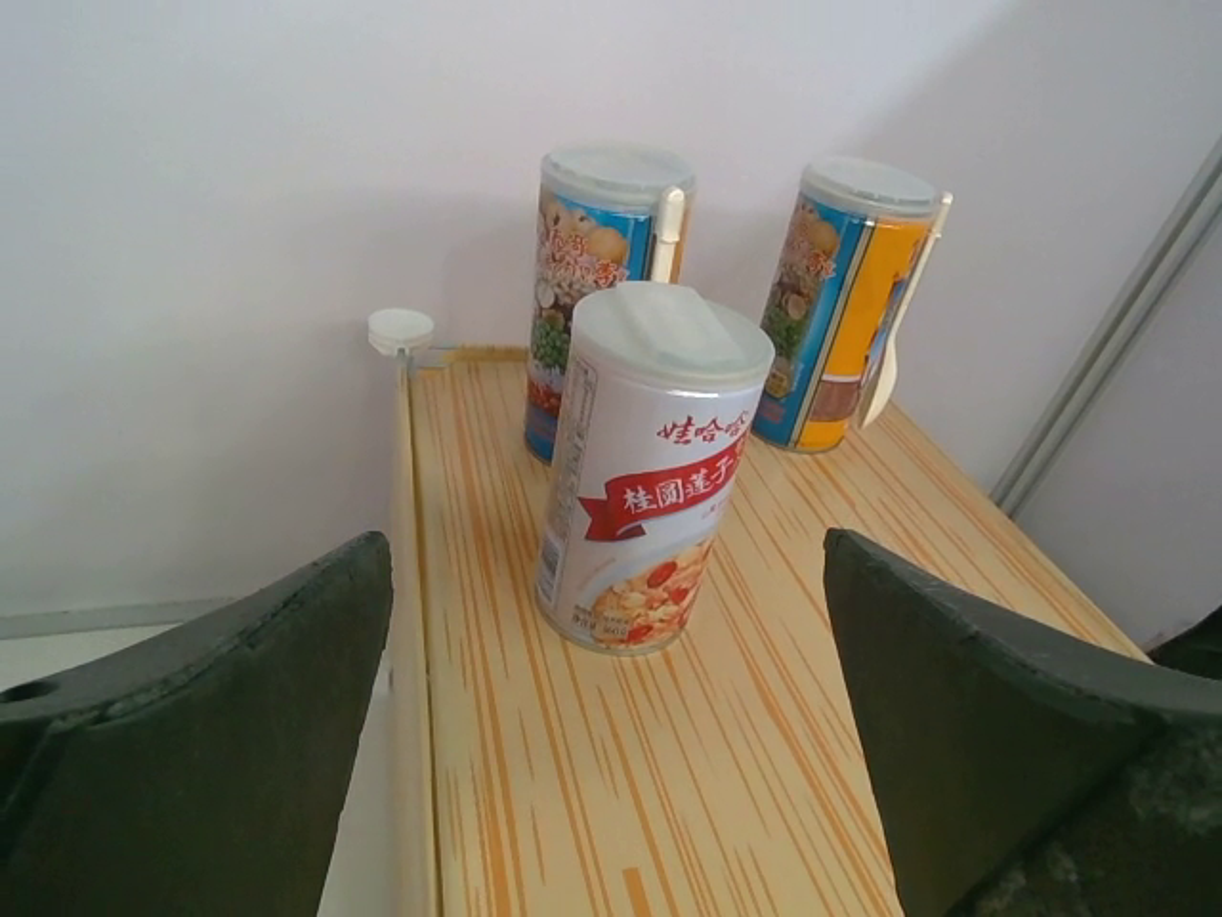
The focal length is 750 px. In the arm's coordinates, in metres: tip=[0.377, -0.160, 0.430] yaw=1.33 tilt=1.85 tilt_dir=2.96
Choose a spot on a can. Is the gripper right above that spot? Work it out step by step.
Can: at (669, 367)
Where the gripper would land: (528, 843)
Offset right in the image ≈ 0.017 m
Offset up in the image ≈ 0.080 m
Image right, in the arm's axes = (cos(yaw), sin(yaw)) = (cos(1.33), sin(1.33)) = (0.238, 0.971)
Image up, in the arm's axes = (-sin(yaw), cos(yaw)) = (-0.971, 0.238)
Move = offset right × image right + offset up × image up = 0.017 × (0.238, 0.971) + 0.080 × (-0.971, 0.238) = (-0.074, 0.036) m
Goal = tip + move = (0.377, -0.160) + (-0.074, 0.036) = (0.303, -0.124) m
Distance to move = √((-0.074)² + 0.036²) = 0.082 m
Lined up (within 0.02 m)? 0.082 ≥ 0.02, so no
